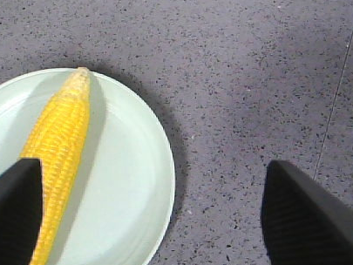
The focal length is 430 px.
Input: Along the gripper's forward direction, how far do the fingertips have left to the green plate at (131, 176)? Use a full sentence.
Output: Along the gripper's pointing direction, the green plate at (131, 176) lies ahead of the fingertips by 21.1 cm.
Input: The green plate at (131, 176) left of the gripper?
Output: yes
